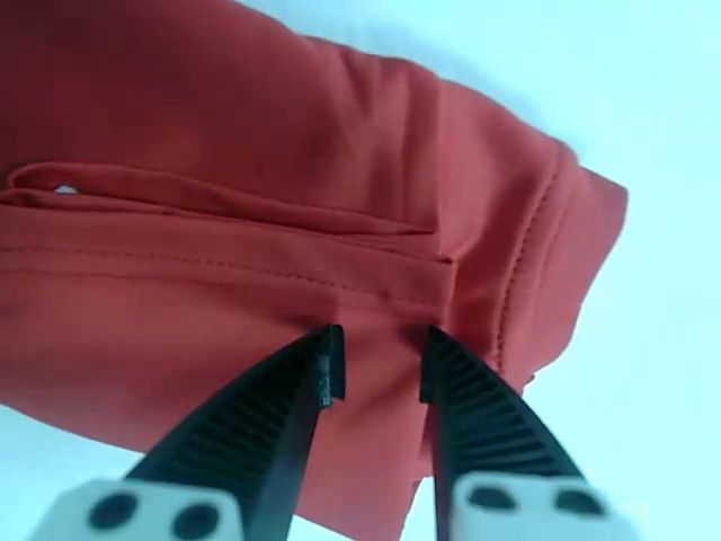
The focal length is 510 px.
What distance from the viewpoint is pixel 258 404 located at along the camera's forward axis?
0.329ft

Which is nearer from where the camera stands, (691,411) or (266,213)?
(266,213)

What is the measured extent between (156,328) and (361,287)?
0.055m

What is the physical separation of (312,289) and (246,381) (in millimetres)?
34

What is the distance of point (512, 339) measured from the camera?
5.34 inches

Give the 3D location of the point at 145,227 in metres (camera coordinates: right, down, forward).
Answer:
(-0.056, -0.011, 0.127)

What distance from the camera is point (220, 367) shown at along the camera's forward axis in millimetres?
138

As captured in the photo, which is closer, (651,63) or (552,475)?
(552,475)

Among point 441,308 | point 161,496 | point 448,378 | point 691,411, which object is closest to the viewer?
point 161,496

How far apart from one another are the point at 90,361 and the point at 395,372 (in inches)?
3.18

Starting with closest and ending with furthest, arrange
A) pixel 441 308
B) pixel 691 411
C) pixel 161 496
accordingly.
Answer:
pixel 161 496 → pixel 441 308 → pixel 691 411

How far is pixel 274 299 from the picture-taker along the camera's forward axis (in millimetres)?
133

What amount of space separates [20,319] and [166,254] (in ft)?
0.133

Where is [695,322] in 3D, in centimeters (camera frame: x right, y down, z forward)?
(10.0, 1.6, 15.7)

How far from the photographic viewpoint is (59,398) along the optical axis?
137 millimetres

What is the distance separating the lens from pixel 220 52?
11.8 centimetres

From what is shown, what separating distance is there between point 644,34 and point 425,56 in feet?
0.183

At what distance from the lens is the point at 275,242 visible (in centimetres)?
12.9

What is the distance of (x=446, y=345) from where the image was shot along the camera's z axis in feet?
0.396

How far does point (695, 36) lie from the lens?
129 mm

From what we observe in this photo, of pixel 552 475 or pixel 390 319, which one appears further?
pixel 390 319

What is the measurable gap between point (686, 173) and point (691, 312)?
0.143 ft

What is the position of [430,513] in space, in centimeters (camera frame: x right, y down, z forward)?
(2.1, 8.3, 17.5)
